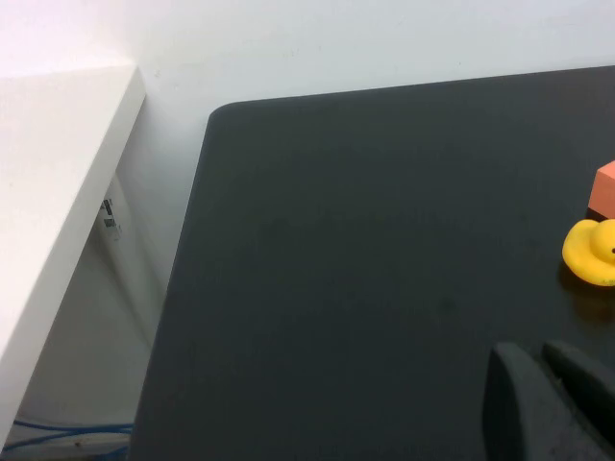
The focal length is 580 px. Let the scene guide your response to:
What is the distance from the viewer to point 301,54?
2.359 ft

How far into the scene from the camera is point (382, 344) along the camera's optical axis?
1.353 feet

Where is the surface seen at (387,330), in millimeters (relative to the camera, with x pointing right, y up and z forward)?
(56, -68, 421)

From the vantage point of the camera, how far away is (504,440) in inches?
3.98

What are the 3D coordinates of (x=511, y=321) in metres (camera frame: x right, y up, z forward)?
(0.143, -0.060, 0.418)

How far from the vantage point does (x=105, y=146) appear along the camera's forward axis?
0.593 meters

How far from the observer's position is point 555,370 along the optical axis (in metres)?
0.102

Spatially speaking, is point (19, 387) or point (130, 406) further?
point (130, 406)

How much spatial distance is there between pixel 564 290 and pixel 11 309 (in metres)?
0.391

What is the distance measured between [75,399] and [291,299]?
951 mm

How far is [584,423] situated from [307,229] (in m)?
0.439

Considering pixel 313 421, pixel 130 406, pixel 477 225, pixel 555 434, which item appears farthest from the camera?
pixel 130 406

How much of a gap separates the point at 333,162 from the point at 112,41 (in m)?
0.325

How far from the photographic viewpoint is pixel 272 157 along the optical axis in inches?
24.48

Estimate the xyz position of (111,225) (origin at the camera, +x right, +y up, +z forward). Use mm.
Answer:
(-268, 15, 793)

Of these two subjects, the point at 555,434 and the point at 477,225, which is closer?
the point at 555,434

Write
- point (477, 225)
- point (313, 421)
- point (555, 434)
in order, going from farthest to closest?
point (477, 225) → point (313, 421) → point (555, 434)

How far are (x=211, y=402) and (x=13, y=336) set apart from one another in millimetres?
133

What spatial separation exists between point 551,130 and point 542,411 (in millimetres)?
585

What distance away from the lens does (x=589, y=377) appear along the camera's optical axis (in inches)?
3.86

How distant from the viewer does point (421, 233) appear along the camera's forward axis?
50.2 cm

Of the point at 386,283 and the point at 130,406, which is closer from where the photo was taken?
the point at 386,283

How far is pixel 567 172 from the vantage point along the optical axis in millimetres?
553
